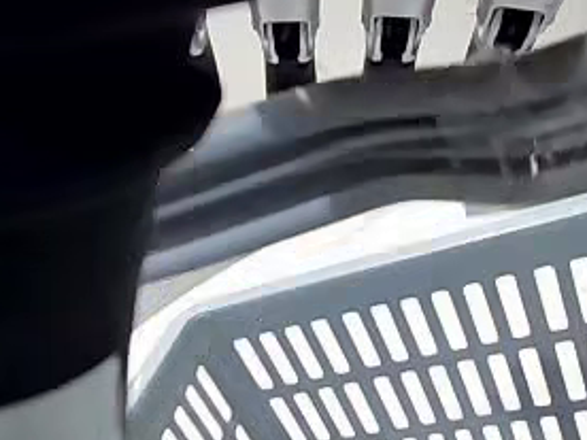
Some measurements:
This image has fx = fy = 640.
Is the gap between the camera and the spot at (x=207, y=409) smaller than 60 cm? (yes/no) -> Yes.
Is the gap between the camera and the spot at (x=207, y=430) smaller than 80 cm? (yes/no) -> Yes.
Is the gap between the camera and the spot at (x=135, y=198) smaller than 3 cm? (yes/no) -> No.
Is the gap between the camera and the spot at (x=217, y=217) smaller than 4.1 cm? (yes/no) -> No.
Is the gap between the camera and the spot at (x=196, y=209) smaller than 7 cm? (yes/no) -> No.
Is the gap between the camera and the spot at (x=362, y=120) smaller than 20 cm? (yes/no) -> Yes.
